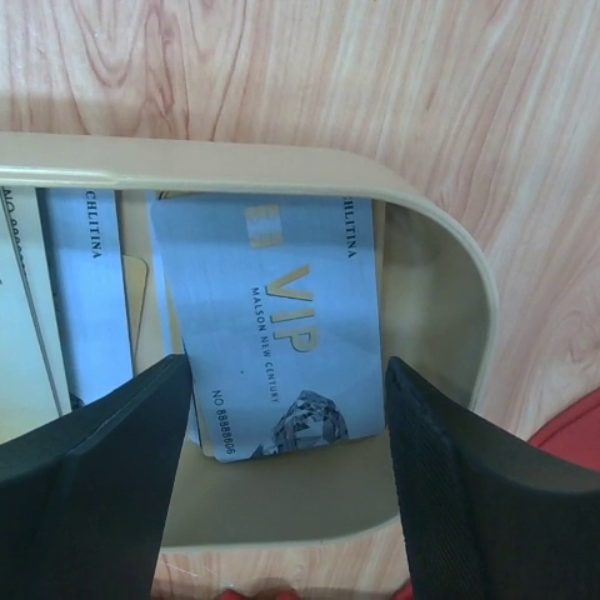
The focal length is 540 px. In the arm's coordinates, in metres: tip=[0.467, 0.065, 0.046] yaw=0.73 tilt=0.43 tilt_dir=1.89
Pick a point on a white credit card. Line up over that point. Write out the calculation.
White credit card: at (78, 211)
Going straight down, the gripper lands at: (281, 364)
Error right in the image ≈ -0.048 m
Error up in the image ≈ 0.043 m
Image right, in the arm's axes = (cos(yaw), sin(yaw)) = (cos(0.73), sin(0.73)) = (0.745, 0.667)
Image up, in the arm's axes = (-sin(yaw), cos(yaw)) = (-0.667, 0.745)
Move = error right × image right + error up × image up = -0.048 × (0.745, 0.667) + 0.043 × (-0.667, 0.745) = (-0.064, 0.000) m
Target = tip + move = (0.467, 0.065) + (-0.064, 0.000) = (0.403, 0.065) m
Length of the move = √((-0.064)² + 0.000²) = 0.064 m
Lined up before the move (within 0.02 m)? 0.064 ≥ 0.02, so no
